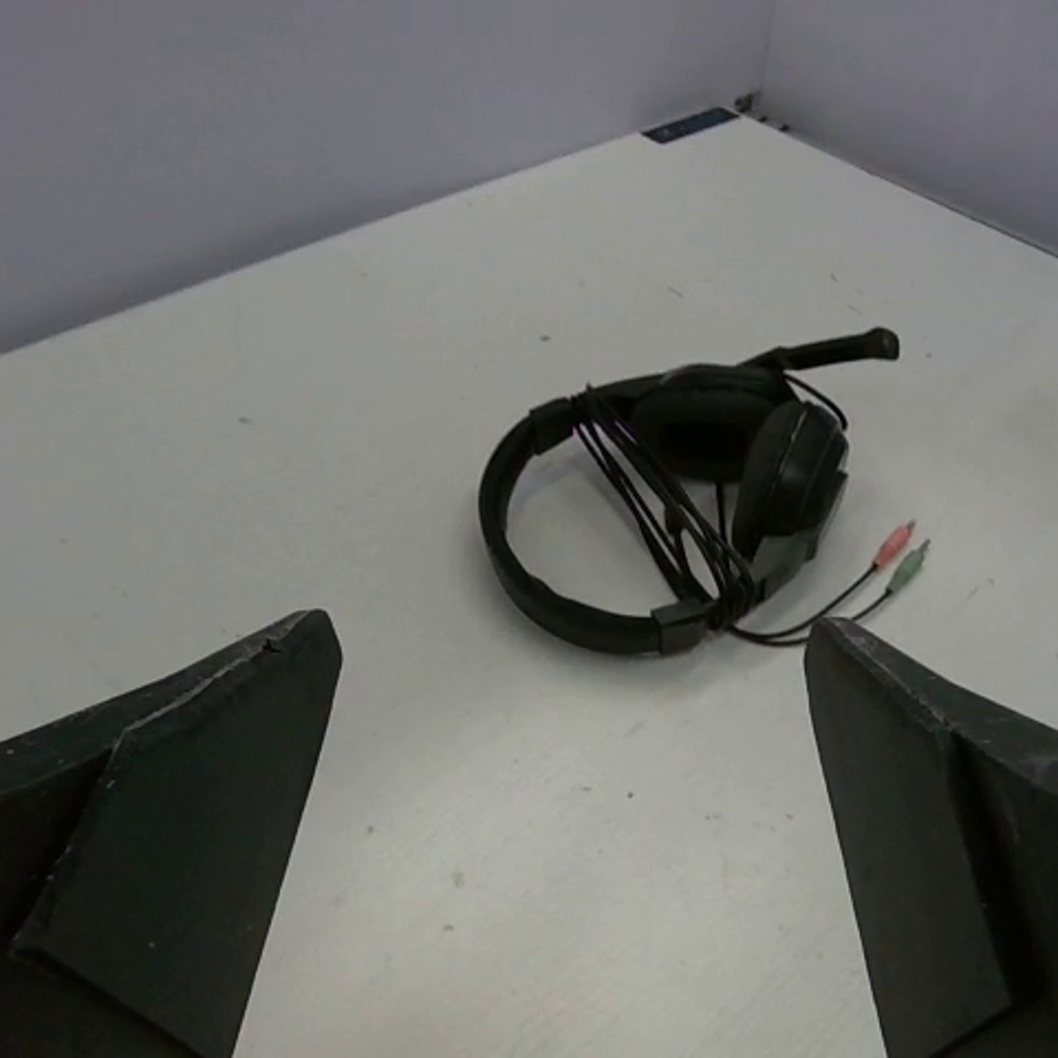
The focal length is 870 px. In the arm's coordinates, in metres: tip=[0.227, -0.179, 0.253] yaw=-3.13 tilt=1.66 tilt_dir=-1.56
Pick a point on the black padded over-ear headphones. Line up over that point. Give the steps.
Black padded over-ear headphones: at (719, 428)
Spot straight below the gripper: (574, 1030)
Gap right in the image ≈ 0.072 m
Gap up in the image ≈ 0.279 m
Image right, in the arm's axes = (cos(yaw), sin(yaw)) = (cos(-3.13), sin(-3.13)) = (-1.000, -0.012)
Image up, in the arm's axes = (-sin(yaw), cos(yaw)) = (0.012, -1.000)
Move = gap right * image right + gap up * image up = 0.072 * (-1.000, -0.012) + 0.279 * (0.012, -1.000) = (-0.069, -0.280) m
Target = tip + move = (0.227, -0.179) + (-0.069, -0.280) = (0.158, -0.459) m
Length of the move = sqrt((-0.069)^2 + (-0.280)^2) = 0.288 m
Already lined up (within 0.02 m)? 0.288 >= 0.02, so no
